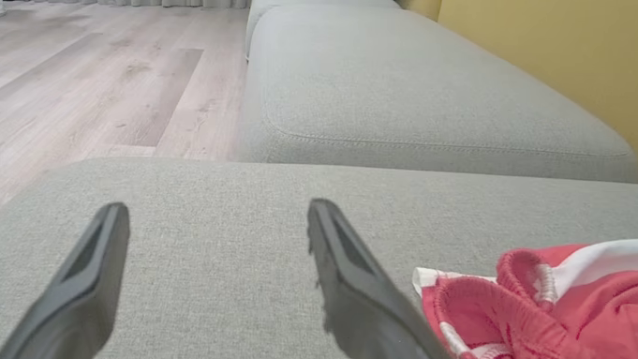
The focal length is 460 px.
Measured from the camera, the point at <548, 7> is 104.4 cm away.
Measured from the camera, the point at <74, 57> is 202.7 cm away.
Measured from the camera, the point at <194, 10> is 339.6 cm away.
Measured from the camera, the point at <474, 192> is 46.5 cm away.
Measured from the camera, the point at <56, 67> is 186.8 cm away.
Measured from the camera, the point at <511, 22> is 118.0 cm away.
